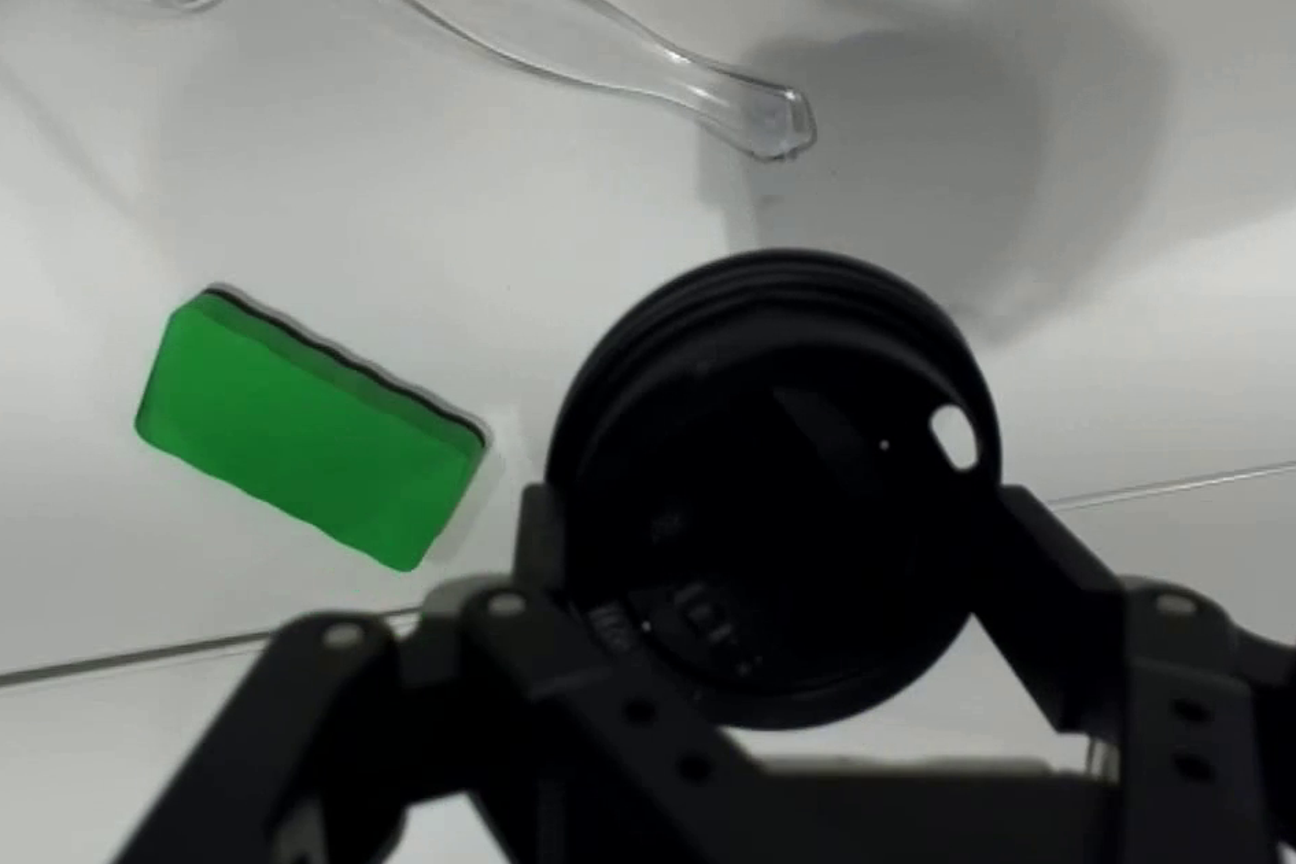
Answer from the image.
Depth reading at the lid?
Approximately 16.5cm.

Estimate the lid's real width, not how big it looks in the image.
7.7cm or so.

